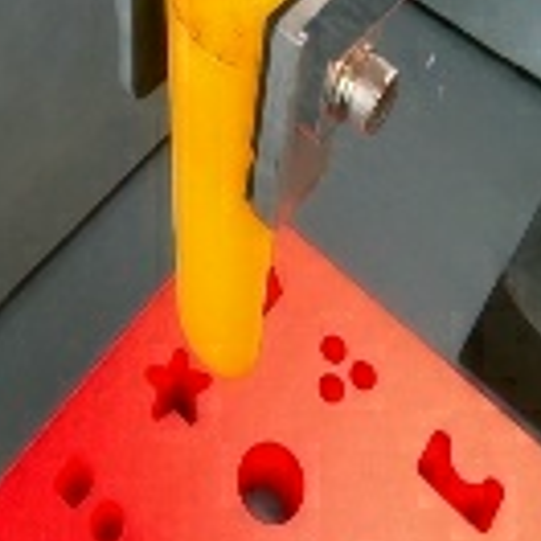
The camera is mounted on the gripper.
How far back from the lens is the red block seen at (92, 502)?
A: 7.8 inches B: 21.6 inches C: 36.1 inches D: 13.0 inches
D

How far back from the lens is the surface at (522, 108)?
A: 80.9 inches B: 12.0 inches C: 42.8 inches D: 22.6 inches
D

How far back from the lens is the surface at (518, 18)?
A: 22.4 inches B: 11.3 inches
A

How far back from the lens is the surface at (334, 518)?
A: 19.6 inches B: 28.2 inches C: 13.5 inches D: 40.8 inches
C

